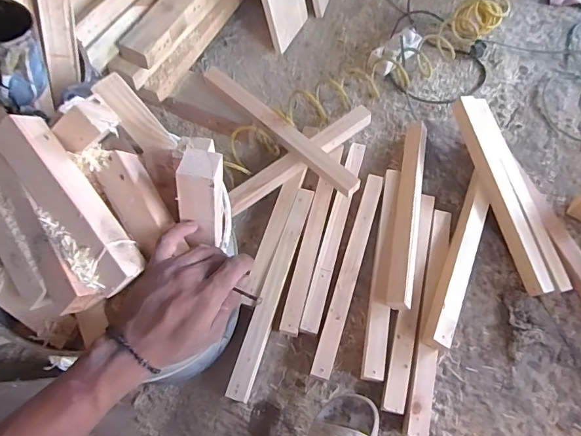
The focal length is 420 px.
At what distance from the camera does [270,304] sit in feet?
2.576

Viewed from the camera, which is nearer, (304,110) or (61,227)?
(61,227)

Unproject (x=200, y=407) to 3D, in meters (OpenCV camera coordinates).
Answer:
(-0.159, 0.337, 0.741)

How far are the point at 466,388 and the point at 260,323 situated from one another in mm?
389

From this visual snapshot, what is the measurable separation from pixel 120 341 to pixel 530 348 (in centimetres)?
72.6

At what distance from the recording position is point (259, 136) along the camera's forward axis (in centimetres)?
98.5

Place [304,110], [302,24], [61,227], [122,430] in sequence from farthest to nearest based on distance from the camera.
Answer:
[302,24], [304,110], [122,430], [61,227]

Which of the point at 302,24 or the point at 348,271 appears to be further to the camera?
the point at 302,24

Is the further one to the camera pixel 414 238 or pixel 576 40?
pixel 576 40

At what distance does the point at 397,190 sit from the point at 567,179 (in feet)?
1.296

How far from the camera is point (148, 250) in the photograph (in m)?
0.422

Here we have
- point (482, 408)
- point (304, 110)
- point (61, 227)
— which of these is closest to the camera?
point (61, 227)

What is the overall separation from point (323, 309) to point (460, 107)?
1.742 ft

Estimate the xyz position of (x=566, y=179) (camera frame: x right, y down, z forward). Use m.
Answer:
(0.616, -0.087, 0.941)

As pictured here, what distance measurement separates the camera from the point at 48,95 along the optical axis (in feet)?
1.814

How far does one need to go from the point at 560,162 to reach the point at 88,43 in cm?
105.0

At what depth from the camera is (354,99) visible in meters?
1.061

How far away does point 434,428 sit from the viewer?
2.377ft

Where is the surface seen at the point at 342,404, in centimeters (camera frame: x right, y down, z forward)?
(8.6, 30.5, 68.2)

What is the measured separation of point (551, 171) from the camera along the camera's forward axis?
951 mm

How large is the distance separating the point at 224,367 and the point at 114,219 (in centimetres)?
44.4

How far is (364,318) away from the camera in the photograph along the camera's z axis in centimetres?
80.6

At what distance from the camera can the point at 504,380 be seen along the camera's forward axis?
2.454 ft
